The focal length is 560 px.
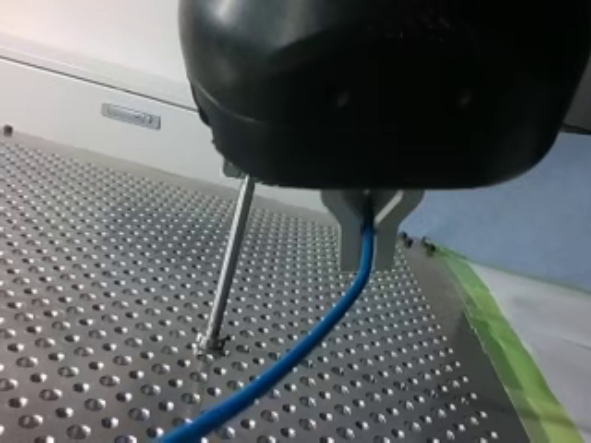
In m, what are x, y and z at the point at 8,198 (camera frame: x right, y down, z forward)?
(-0.238, -0.019, 0.481)

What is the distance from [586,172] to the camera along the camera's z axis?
1051 millimetres

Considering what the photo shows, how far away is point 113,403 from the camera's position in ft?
0.862

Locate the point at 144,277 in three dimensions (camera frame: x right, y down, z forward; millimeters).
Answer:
(-106, 40, 400)

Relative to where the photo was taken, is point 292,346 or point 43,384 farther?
point 292,346

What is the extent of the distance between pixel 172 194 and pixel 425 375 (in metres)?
0.359

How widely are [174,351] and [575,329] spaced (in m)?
0.427

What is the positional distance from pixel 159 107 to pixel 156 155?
9.5 centimetres

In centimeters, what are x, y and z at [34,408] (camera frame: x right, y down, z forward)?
(-11.3, 8.1, 24.6)

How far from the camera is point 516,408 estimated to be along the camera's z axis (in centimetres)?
35.5

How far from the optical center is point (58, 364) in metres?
0.280

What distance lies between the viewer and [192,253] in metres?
0.468

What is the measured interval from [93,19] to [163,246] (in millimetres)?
1071

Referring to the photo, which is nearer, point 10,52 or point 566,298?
point 566,298

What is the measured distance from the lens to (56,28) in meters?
1.353

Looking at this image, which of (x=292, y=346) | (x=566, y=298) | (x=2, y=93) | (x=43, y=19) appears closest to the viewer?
(x=292, y=346)

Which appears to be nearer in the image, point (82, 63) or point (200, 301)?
point (200, 301)

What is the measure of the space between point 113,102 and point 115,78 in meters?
0.060

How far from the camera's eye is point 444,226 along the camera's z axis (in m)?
0.937

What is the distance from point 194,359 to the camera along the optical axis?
316 millimetres

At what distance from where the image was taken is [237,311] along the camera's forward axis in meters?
0.391

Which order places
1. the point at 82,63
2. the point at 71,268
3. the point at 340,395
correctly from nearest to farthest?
the point at 340,395 < the point at 71,268 < the point at 82,63

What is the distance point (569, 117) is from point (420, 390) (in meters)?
1.020
